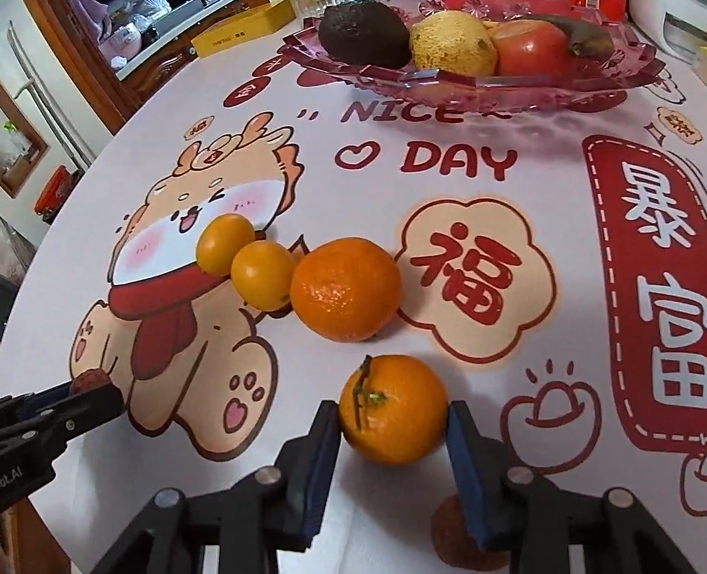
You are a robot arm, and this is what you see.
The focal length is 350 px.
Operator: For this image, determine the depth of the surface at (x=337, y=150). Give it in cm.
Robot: 22.6 centimetres
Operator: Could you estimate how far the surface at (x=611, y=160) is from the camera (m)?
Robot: 0.170 metres
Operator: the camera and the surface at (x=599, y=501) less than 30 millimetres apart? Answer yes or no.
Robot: no
